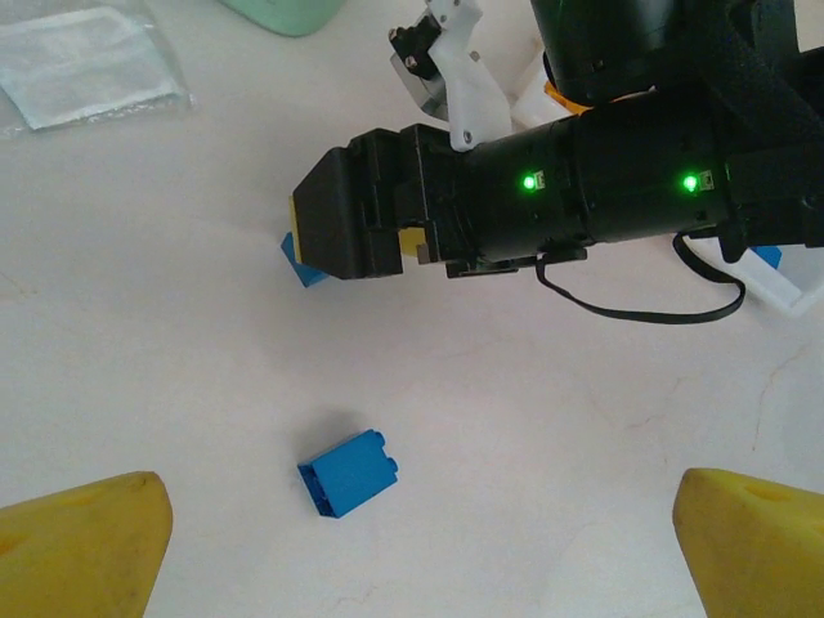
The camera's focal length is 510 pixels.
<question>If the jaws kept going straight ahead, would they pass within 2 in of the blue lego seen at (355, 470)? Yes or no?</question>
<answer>No.</answer>
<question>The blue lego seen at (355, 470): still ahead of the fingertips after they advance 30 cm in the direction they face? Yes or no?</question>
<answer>No.</answer>
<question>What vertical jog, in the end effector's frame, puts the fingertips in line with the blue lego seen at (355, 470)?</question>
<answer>Down: 4.7 in.</answer>
